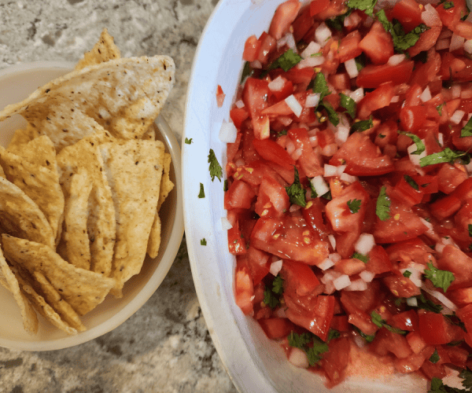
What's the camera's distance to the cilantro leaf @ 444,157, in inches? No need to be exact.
Close to 6 inches.
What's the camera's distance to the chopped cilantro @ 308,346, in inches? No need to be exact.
Close to 6 inches.
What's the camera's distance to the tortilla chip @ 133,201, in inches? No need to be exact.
Close to 6 inches.
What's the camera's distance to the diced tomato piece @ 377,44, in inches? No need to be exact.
Close to 6 inches.
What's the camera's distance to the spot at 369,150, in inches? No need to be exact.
Close to 6 inches.
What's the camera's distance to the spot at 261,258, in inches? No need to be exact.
Close to 6 inches.
